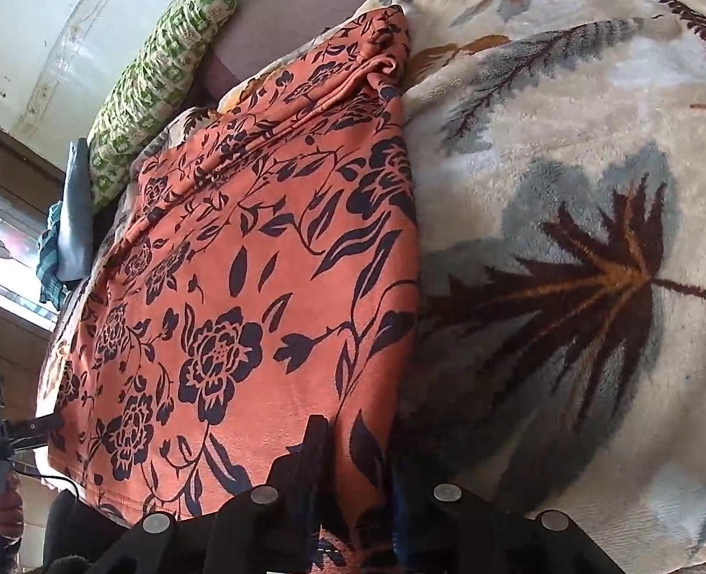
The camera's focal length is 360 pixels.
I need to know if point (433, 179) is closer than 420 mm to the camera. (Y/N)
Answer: Y
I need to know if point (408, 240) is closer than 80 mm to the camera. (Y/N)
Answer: N
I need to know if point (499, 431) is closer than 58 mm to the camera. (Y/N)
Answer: N
